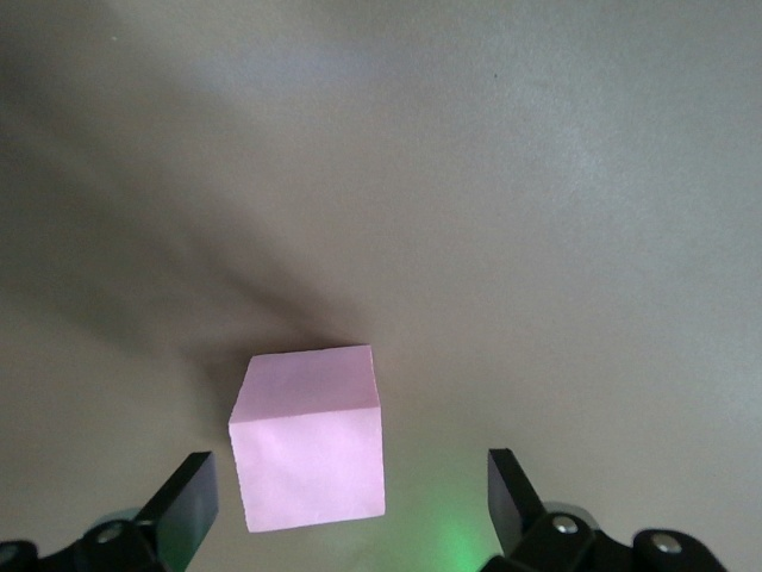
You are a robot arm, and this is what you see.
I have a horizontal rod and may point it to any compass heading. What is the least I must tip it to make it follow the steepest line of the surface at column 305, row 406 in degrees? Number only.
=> 89
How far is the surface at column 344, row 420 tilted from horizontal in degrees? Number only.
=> 6
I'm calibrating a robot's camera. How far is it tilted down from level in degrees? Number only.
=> 68
